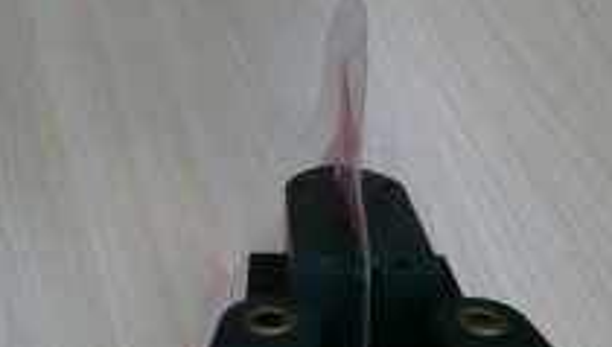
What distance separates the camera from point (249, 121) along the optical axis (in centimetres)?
30.9

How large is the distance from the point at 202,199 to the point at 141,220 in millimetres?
29

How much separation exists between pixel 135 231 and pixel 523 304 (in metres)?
0.18

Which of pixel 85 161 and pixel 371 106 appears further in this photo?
pixel 371 106

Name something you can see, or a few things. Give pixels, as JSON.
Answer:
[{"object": "pouch", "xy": [345, 80]}]

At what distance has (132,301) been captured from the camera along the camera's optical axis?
0.881ft

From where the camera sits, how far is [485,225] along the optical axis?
0.31 meters

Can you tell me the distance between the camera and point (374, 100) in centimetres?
32.5

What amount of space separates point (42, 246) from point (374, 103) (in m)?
0.17

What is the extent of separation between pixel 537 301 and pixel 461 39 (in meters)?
0.14

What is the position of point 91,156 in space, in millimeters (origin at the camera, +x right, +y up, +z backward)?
(-99, 8, -289)

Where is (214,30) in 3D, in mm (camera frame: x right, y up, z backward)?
(-47, 73, -325)

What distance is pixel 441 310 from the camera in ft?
0.25

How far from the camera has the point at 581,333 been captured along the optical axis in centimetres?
29.8

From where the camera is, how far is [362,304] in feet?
0.26

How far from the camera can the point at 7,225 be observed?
271 mm

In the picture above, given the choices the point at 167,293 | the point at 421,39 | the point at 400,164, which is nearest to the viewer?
the point at 167,293

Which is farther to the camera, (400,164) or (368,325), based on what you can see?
(400,164)
